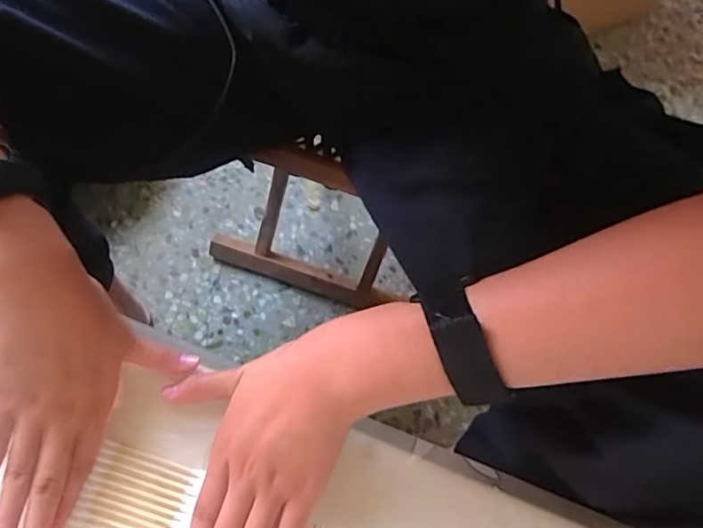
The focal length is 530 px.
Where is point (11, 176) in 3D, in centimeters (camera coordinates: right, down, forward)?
(-18.1, -4.7, 26.0)

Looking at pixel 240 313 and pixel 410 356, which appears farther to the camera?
pixel 240 313

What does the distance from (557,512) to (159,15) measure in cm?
43.2

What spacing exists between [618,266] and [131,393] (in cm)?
27.2

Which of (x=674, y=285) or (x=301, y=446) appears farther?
(x=301, y=446)

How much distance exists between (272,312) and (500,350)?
0.551 meters

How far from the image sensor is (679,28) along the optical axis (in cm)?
108.7

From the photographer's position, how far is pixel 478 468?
338 millimetres

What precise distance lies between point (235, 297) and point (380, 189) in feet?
1.290

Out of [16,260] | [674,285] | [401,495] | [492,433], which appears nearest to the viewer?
[674,285]

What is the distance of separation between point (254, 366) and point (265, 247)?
0.468 m

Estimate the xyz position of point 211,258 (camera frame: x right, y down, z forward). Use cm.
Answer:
(-21.4, -0.9, 78.2)

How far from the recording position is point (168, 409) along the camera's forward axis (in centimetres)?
32.0

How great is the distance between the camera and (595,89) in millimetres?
381

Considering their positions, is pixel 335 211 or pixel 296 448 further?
pixel 335 211

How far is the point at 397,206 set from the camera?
430 millimetres

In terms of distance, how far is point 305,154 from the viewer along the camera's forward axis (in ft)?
1.703

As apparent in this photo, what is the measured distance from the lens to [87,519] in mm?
289

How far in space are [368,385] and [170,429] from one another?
138mm

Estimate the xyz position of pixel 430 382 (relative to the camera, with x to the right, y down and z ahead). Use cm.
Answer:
(3.5, 5.4, 25.5)

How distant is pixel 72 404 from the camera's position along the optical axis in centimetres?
27.8

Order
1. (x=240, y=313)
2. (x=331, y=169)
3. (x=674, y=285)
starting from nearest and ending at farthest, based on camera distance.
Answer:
(x=674, y=285) < (x=331, y=169) < (x=240, y=313)

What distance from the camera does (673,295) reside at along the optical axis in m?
0.222
